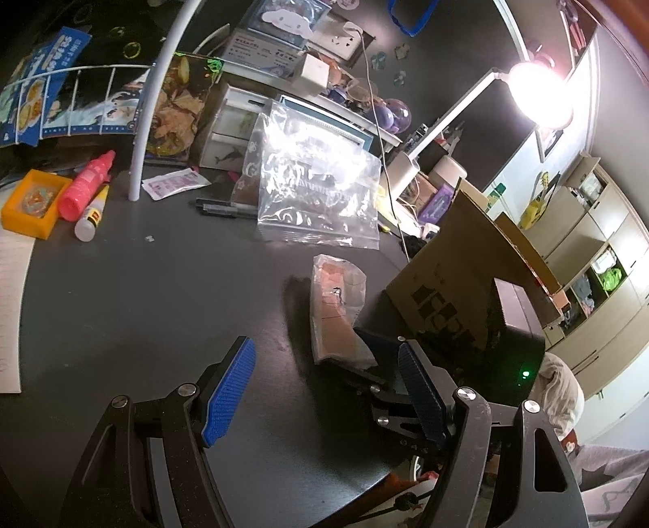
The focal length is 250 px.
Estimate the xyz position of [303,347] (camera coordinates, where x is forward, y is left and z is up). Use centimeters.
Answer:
(20.7, 1.7, -6.0)

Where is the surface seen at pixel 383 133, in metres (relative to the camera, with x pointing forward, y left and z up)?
(0.369, -0.103, 0.245)

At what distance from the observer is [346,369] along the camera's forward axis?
7.30 inches

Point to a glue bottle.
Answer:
(91, 213)

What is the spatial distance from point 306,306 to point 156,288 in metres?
0.138

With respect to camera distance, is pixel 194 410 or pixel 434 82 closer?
pixel 194 410

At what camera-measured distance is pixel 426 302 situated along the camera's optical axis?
0.913 ft

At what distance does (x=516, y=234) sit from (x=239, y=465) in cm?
42.3

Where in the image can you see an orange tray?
(31,203)

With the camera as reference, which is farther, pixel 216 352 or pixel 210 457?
pixel 216 352

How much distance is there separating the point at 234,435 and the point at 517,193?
200.4cm

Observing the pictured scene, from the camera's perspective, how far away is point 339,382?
20.1 centimetres

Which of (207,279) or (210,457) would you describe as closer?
(210,457)

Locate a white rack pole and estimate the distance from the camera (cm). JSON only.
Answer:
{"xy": [146, 116], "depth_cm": 14.5}

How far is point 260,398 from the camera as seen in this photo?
15.8cm

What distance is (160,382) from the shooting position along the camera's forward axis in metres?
0.127

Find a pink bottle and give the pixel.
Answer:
(87, 185)

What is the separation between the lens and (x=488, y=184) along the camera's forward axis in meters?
0.570

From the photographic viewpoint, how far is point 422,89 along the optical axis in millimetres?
488

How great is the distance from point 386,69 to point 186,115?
46.2 centimetres

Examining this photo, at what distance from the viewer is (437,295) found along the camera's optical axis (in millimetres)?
266
